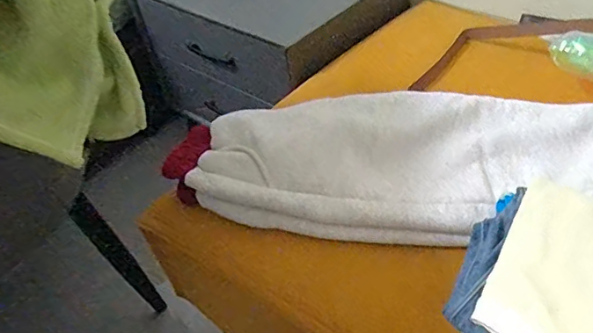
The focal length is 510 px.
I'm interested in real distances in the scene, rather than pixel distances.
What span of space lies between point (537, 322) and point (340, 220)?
25.5 centimetres

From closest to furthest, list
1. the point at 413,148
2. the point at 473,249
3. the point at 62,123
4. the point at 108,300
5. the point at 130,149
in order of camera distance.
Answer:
the point at 473,249 → the point at 62,123 → the point at 413,148 → the point at 108,300 → the point at 130,149

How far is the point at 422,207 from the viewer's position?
0.574m

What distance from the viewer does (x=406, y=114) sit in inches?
26.69

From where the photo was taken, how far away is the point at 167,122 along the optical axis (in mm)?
1121

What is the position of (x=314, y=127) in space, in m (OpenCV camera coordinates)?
(0.026, -0.051, 0.660)

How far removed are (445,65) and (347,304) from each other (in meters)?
0.429

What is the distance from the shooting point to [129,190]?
3.934 feet

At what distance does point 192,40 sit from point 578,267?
80.7 cm

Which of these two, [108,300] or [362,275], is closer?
[362,275]

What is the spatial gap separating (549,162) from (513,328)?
280 mm

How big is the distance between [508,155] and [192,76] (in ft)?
2.164

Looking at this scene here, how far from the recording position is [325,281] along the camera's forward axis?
0.618 meters

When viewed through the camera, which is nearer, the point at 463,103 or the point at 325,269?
the point at 325,269

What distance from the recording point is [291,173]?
0.628 metres

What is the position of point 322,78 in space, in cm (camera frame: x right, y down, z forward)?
(4.9, -15.8, 89.4)

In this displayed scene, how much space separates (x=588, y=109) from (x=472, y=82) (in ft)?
0.648

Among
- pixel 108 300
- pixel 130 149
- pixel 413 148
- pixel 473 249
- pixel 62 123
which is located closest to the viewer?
pixel 473 249

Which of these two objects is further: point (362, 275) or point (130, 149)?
point (130, 149)

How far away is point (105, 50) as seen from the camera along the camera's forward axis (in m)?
0.562

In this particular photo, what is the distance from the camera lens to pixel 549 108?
0.655 m

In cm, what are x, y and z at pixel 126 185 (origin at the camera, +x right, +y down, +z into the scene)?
(-36.2, 3.7, 119.3)

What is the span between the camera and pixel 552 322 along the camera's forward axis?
0.394 m
